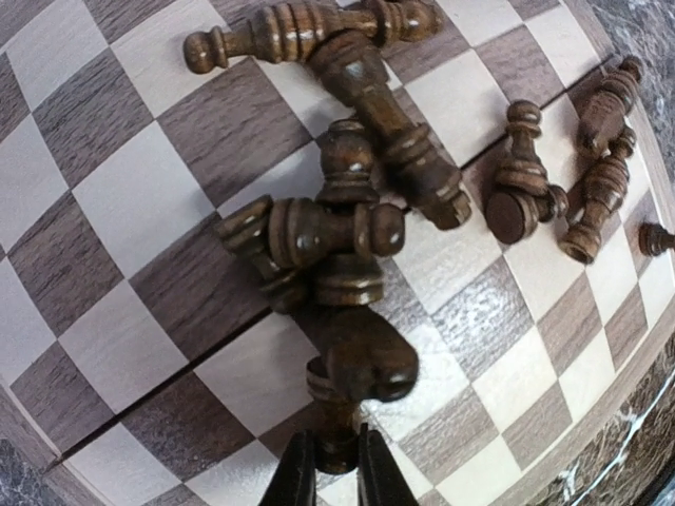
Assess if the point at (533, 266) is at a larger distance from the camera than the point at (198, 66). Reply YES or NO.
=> YES.
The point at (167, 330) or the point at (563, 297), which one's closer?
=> point at (167, 330)
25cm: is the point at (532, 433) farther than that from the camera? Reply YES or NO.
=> NO.
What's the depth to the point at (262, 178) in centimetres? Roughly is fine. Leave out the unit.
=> 9
